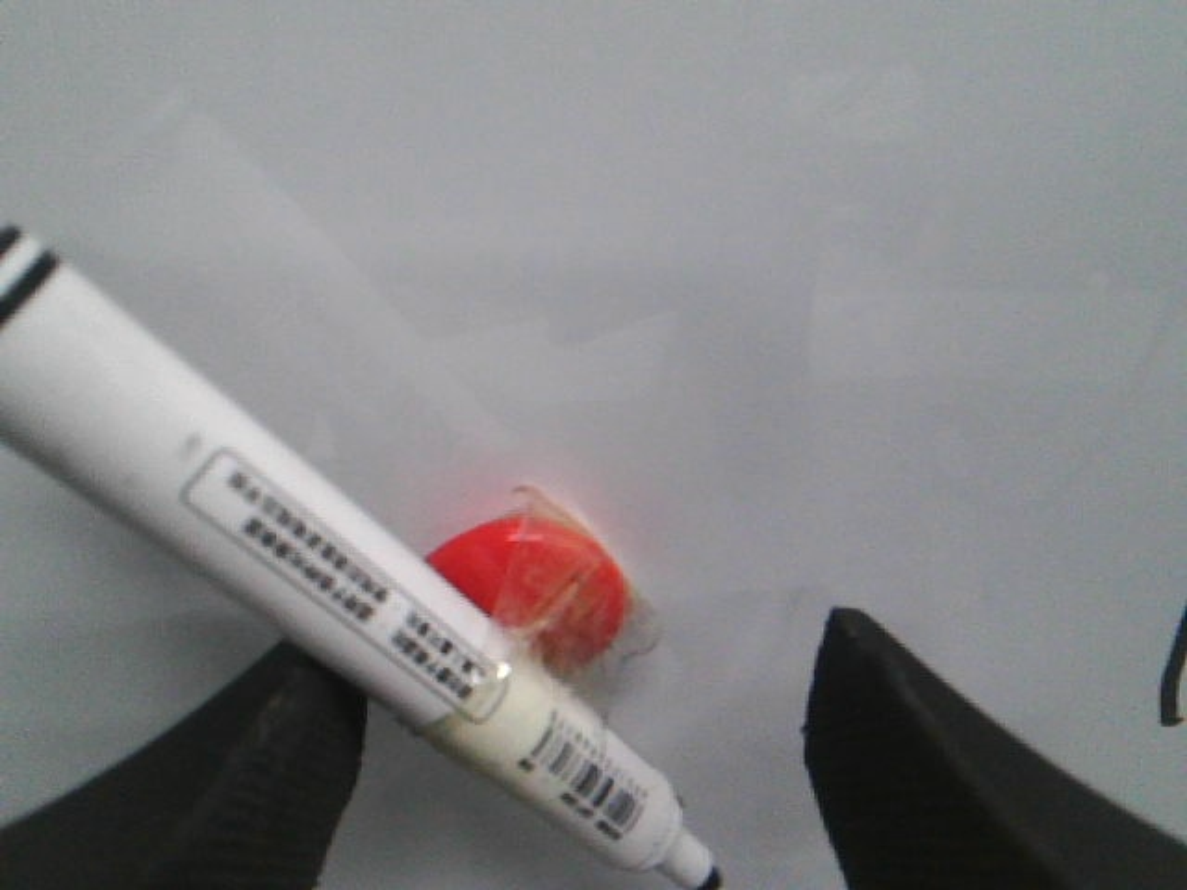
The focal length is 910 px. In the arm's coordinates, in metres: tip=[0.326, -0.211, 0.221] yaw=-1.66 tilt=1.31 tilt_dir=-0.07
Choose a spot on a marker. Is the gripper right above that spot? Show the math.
Marker: pixel (101, 406)
Where the gripper would land: (591, 667)
Offset right in the picture: about -0.036 m
Offset up in the picture: about -0.015 m (measured parallel to the ground, though from here the point appears above the landing spot)
Picture right, in the arm's axes = (cos(yaw), sin(yaw)) = (cos(-1.66), sin(-1.66)) = (-0.089, -0.996)
Picture up, in the arm's axes = (-sin(yaw), cos(yaw)) = (0.996, -0.089)
Move = offset right * picture right + offset up * picture up = -0.036 * (-0.089, -0.996) + (-0.015) * (0.996, -0.089) = (-0.012, 0.037) m
Goal = tip + move = (0.326, -0.211) + (-0.012, 0.037) = (0.314, -0.174) m
Distance to move = sqrt((-0.012)^2 + 0.037^2) = 0.039 m
Lined up (within 0.02 m)? 0.039 >= 0.02, so no
